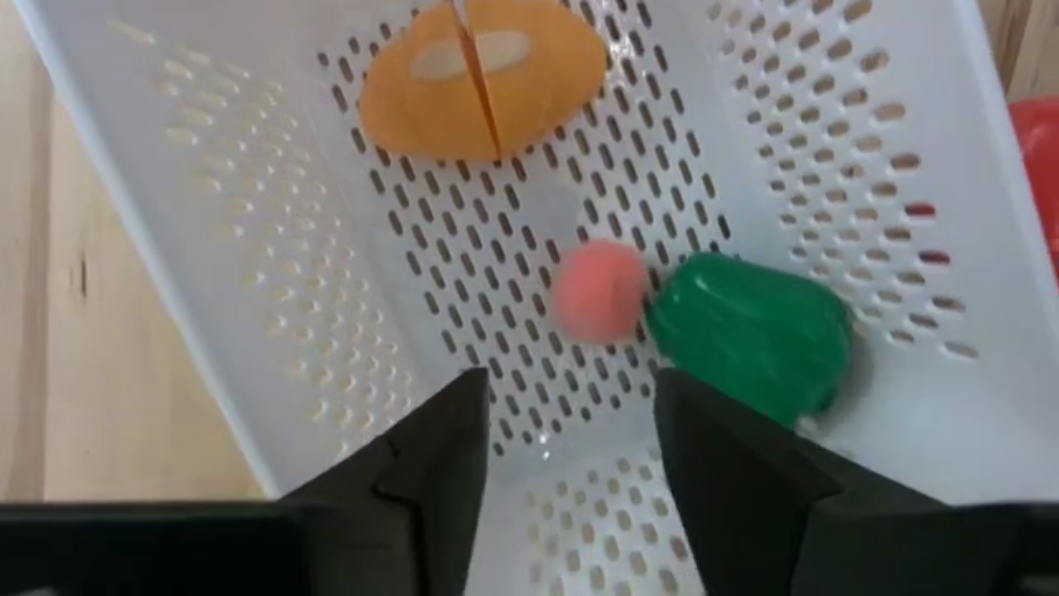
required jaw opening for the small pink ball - 0.027 meters.
